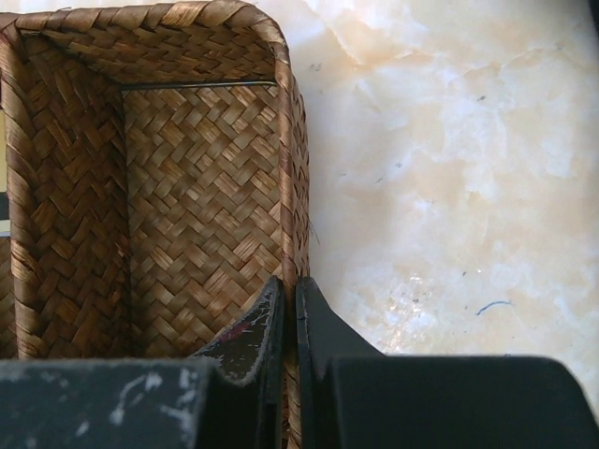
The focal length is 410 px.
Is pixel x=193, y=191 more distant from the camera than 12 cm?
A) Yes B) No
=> A
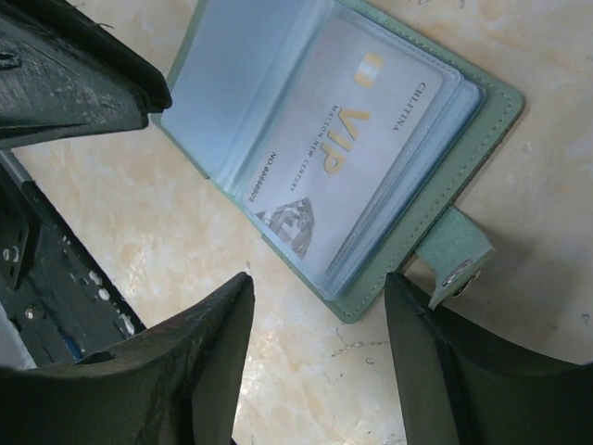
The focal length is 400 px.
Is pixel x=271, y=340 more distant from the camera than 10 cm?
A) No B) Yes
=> B
